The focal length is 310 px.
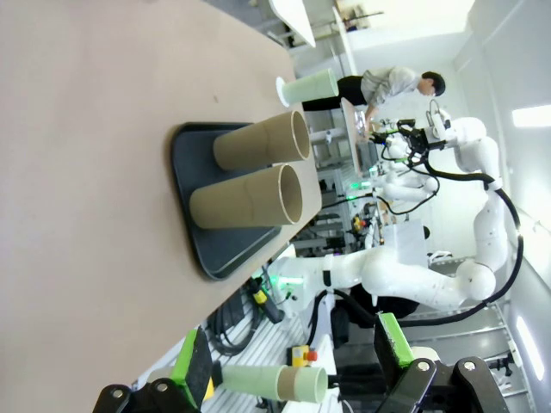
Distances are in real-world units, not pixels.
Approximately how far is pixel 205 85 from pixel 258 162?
0.611ft

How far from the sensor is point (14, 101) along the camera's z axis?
0.729 feet

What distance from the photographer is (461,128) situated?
2.714ft

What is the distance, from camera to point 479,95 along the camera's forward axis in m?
3.52

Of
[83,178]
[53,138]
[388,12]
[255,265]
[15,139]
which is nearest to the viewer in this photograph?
[15,139]

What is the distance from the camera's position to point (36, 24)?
23.3 centimetres

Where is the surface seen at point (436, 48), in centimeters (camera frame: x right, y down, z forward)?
(222.8, -225.1, 350.8)

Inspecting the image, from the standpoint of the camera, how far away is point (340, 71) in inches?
140.52

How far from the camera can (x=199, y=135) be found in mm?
515

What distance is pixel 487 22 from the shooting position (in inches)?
105.84

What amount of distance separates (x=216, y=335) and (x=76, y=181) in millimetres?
529

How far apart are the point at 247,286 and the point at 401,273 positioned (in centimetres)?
47.0

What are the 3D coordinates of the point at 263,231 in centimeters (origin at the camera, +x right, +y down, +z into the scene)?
(-2.5, 4.2, 69.0)

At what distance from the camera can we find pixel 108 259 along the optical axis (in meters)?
0.33

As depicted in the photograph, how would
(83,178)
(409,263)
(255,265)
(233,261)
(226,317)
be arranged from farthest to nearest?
(409,263) > (226,317) > (255,265) > (233,261) > (83,178)

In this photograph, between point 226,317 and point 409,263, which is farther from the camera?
point 409,263

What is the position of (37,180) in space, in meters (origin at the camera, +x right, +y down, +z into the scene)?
(-0.240, -0.032, 0.251)

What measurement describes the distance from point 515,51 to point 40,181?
3.93 meters

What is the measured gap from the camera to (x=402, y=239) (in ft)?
7.78

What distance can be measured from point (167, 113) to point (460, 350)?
3.96 meters

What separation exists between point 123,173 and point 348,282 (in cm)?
80.0

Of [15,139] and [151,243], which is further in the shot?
[151,243]

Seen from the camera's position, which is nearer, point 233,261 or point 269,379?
point 233,261
